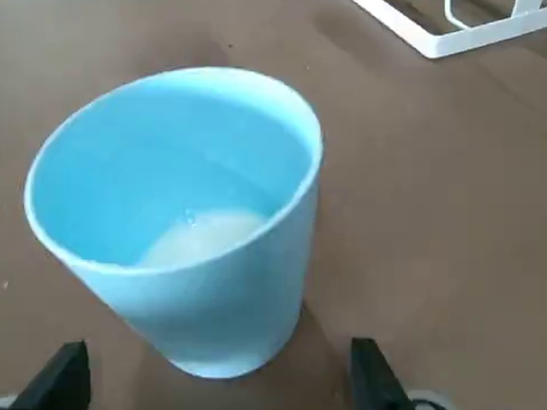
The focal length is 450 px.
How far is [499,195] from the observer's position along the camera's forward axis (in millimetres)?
203

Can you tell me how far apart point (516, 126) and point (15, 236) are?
0.848ft

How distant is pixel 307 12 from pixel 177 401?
30.1 cm

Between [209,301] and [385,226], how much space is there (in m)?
0.111

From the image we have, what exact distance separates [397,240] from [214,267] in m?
0.115

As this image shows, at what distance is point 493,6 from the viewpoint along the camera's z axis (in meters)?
0.321

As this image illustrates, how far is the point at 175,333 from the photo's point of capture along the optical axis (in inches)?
4.78

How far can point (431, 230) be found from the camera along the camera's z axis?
7.61 inches

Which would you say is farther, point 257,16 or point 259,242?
point 257,16

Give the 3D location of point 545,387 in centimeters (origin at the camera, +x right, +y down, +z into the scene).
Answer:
(8.6, 5.8, 14.7)

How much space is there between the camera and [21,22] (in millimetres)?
397

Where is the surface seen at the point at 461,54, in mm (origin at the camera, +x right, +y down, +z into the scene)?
(119, -96, 284)

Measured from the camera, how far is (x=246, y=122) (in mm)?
145

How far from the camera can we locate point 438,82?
0.266 meters

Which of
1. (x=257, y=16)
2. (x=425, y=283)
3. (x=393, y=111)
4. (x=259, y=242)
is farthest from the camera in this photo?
(x=257, y=16)

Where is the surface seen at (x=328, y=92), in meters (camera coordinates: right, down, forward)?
(0.033, -0.069, 0.270)

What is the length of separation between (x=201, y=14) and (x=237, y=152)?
26.0cm

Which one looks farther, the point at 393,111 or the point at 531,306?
the point at 393,111

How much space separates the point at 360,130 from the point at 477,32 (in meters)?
0.111

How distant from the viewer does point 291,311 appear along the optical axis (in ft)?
0.486

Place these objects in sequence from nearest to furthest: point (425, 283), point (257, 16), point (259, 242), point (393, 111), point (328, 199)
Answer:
point (259, 242) < point (425, 283) < point (328, 199) < point (393, 111) < point (257, 16)

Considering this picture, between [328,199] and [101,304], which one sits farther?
[328,199]

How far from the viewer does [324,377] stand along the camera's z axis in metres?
0.155
